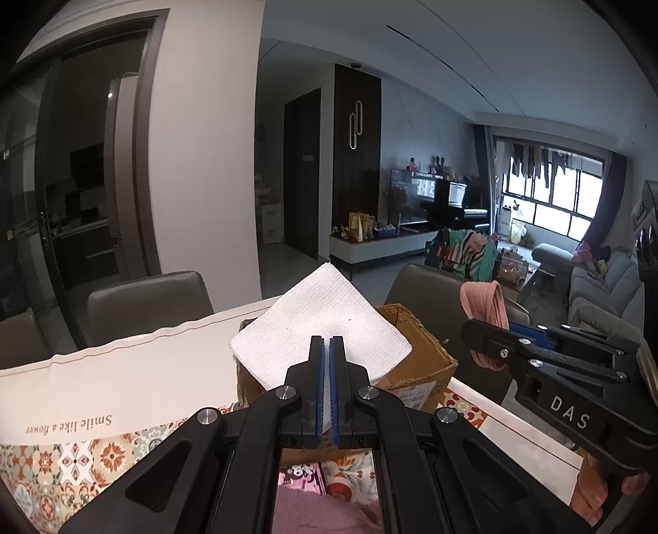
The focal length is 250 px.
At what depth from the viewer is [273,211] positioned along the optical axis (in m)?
3.508

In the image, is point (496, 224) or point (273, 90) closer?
point (273, 90)

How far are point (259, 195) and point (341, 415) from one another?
12.666 ft

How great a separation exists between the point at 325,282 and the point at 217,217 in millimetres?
1314

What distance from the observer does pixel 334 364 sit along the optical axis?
0.099 meters

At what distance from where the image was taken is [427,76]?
2249 millimetres

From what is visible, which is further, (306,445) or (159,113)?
(159,113)

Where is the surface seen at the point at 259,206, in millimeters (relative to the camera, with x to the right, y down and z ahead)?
(-955, -1045, 3438)

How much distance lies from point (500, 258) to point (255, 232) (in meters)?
1.844

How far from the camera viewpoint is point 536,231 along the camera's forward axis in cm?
371.1

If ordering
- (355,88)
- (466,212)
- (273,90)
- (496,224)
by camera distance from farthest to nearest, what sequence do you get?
(496,224)
(466,212)
(273,90)
(355,88)

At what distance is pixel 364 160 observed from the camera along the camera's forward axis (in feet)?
8.427

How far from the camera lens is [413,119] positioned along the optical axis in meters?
2.741

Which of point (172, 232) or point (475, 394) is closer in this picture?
point (475, 394)

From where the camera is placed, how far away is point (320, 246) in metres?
2.948

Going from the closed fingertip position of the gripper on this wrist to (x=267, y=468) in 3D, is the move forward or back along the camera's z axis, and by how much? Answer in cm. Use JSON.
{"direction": "back", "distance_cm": 8.3}

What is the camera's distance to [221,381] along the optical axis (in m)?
0.401

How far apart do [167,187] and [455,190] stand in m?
3.861

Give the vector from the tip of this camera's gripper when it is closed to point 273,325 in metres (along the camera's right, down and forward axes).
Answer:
(-0.028, -0.009, 0.005)

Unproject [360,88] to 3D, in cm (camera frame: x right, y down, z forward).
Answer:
(37.8, -209.6, 218.2)

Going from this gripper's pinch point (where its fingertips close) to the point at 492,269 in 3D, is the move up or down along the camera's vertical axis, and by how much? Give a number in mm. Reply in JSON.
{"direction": "up", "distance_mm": 88}

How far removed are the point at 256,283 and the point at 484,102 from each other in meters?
4.227

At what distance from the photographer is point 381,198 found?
2.894 meters

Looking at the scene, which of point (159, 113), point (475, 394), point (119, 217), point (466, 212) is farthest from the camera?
point (466, 212)

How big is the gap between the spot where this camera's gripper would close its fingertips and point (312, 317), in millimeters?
18

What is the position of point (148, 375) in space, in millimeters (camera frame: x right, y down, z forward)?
(-348, 189, 381)

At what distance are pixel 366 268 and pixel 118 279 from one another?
3003 mm
